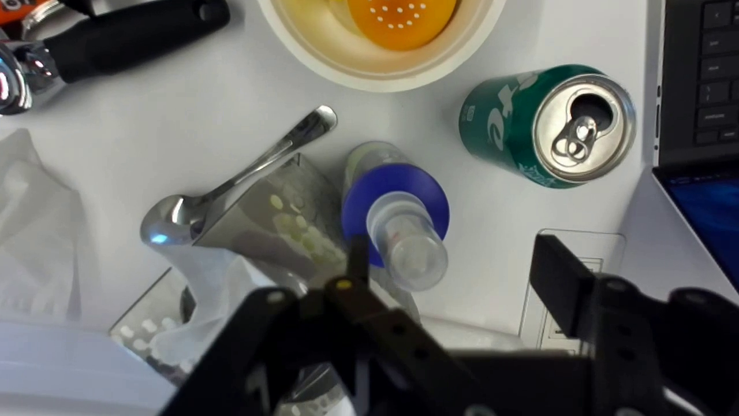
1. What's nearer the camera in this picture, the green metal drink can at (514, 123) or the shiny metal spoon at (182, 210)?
green metal drink can
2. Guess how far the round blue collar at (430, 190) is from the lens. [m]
0.204
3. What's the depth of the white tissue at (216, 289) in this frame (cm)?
21.1
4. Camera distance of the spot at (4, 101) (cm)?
27.5
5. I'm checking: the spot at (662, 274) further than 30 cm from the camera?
Yes.
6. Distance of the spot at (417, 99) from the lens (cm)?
32.4
